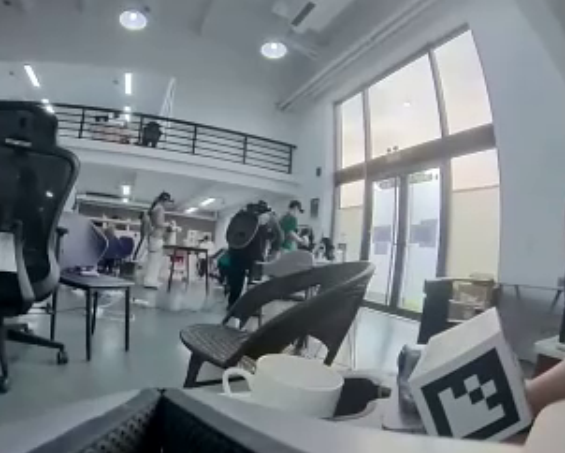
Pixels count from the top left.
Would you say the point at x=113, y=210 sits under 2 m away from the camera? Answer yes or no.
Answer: no
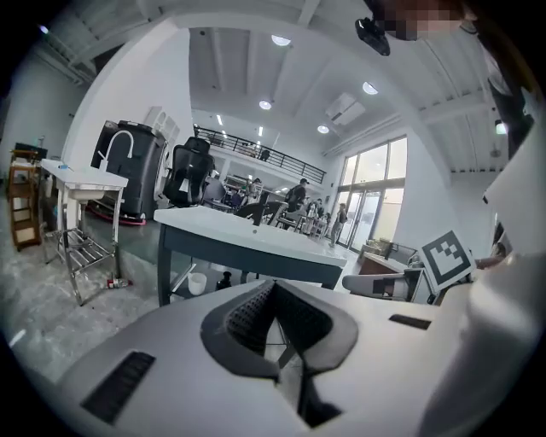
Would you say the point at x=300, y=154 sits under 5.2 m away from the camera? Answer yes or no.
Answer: no
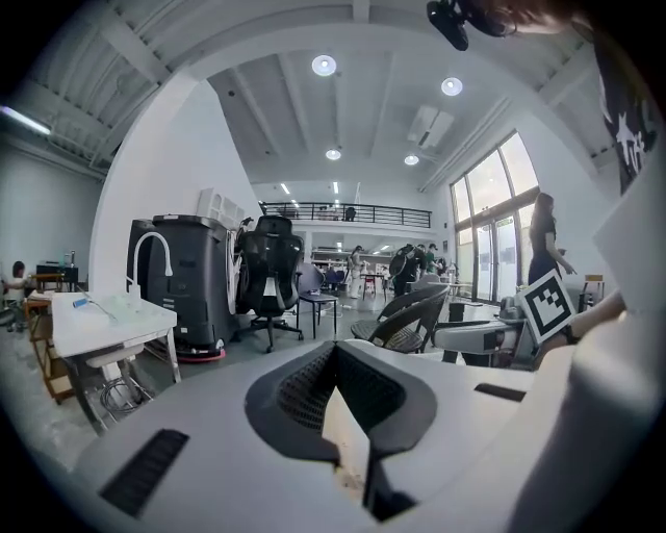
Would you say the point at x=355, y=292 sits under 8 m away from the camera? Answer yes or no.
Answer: yes
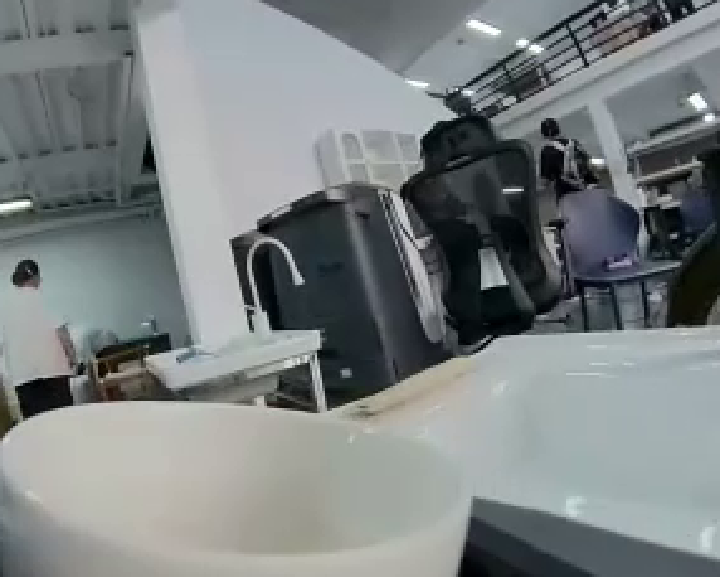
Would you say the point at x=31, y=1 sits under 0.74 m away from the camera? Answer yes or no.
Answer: no
